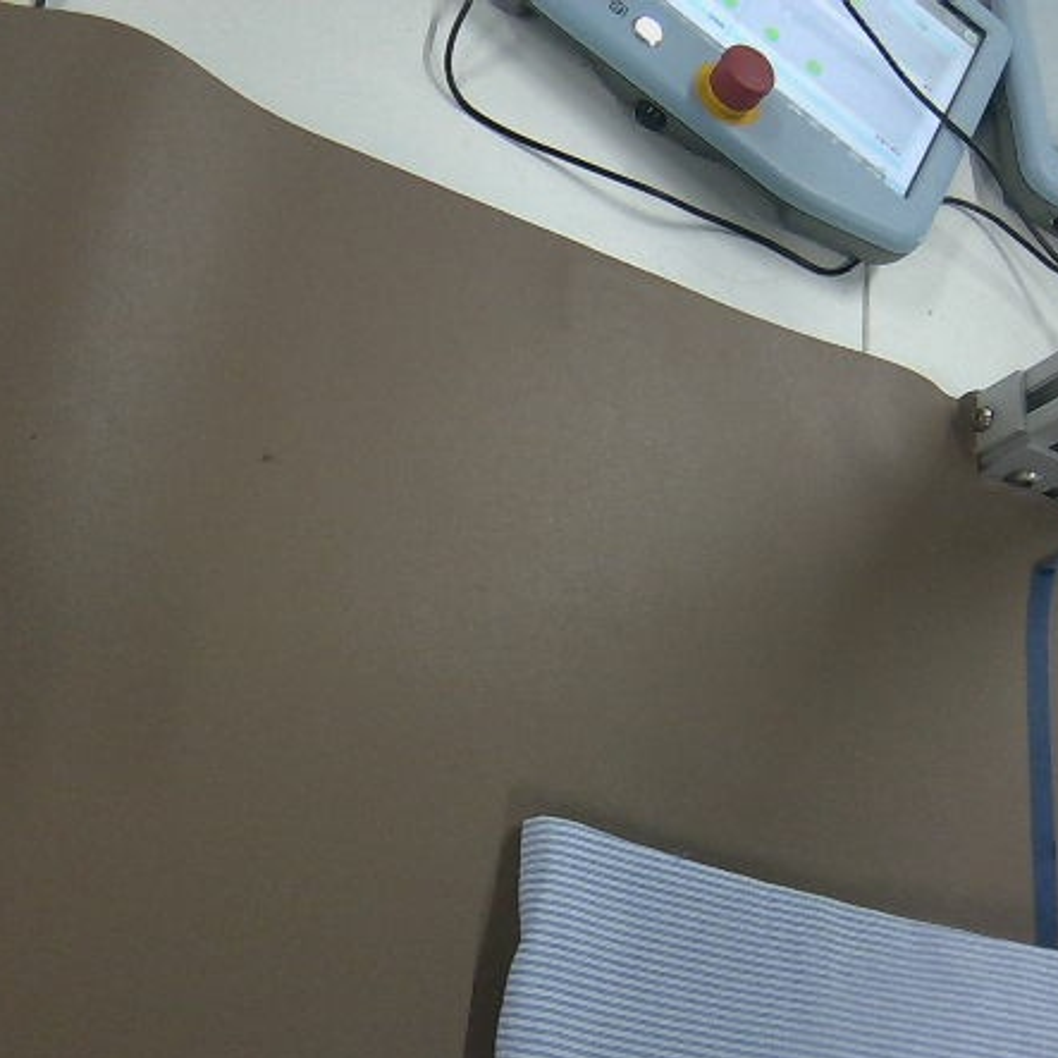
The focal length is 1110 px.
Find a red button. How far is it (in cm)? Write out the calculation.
Pixel: (746, 72)
Edge pixels: (721, 57), (763, 99)
Size in pixels = sqrt((763 - 721)^2 + (99 - 57)^2) = 59 px
Physical size ≈ 2.8 cm
Distance = focal length * physical size / size in pixels = 1110 * 2.8 / 59 = 52.7 cm
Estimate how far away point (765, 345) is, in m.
0.392
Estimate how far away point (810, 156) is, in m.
0.546
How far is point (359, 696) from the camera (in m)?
0.298
